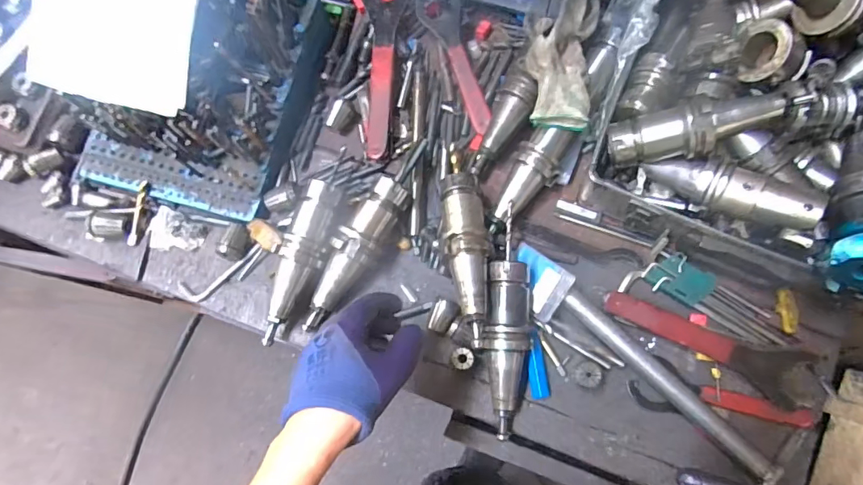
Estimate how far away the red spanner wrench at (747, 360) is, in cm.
54.0
